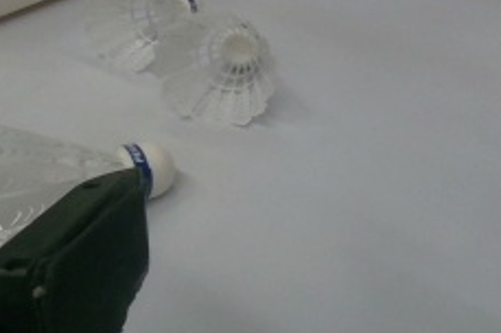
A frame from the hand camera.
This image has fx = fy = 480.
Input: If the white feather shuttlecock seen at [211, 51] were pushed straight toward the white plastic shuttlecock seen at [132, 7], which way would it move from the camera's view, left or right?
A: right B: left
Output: B
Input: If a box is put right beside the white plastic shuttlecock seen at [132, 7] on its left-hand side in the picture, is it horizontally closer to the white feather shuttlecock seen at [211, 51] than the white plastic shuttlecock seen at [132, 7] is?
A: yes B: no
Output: B
